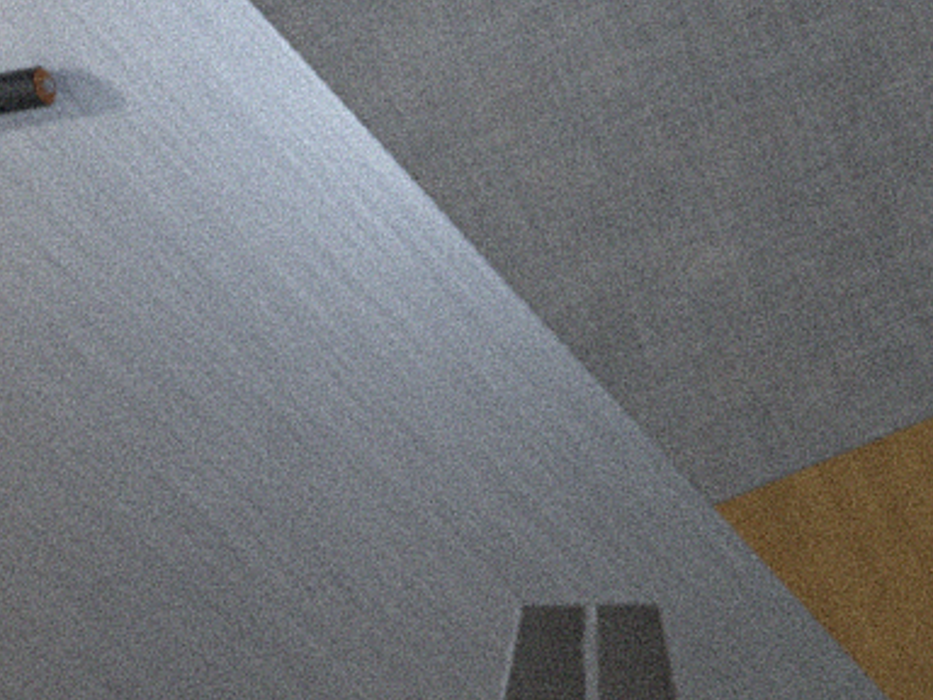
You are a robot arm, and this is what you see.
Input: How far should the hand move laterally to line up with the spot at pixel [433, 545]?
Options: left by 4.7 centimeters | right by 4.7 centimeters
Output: left by 4.7 centimeters
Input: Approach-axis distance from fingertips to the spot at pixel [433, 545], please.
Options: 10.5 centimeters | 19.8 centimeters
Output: 19.8 centimeters
